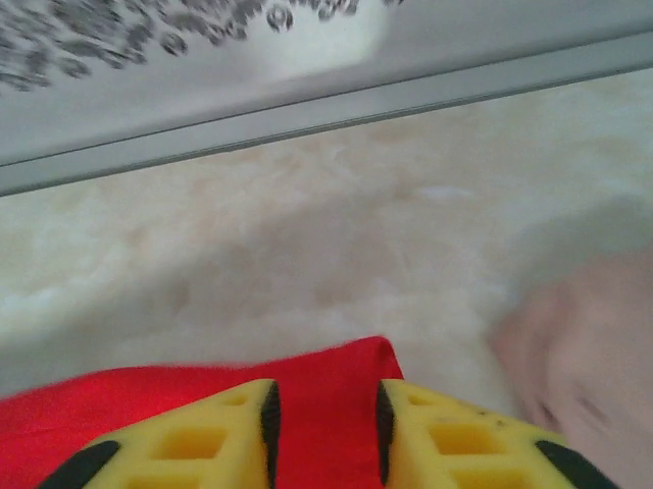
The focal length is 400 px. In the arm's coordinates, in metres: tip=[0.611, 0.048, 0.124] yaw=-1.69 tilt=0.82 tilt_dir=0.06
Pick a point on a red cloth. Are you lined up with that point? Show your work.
Red cloth: pixel (328, 442)
Spot straight below the gripper: (363, 398)
Gap right in the image ≈ -0.015 m
Gap up in the image ≈ -0.017 m
Image right, in the arm's axes = (cos(yaw), sin(yaw)) = (cos(-1.69), sin(-1.69)) = (-0.119, -0.993)
Image up, in the arm's axes = (-sin(yaw), cos(yaw)) = (0.993, -0.119)
Move = gap right × image right + gap up × image up = -0.015 × (-0.119, -0.993) + (-0.017) × (0.993, -0.119) = (-0.015, 0.017) m
Target = tip + move = (0.611, 0.048) + (-0.015, 0.017) = (0.596, 0.065) m
Length of the move = √((-0.015)² + 0.017²) = 0.023 m
Lined up (within 0.02 m)? 0.023 ≥ 0.02, so no
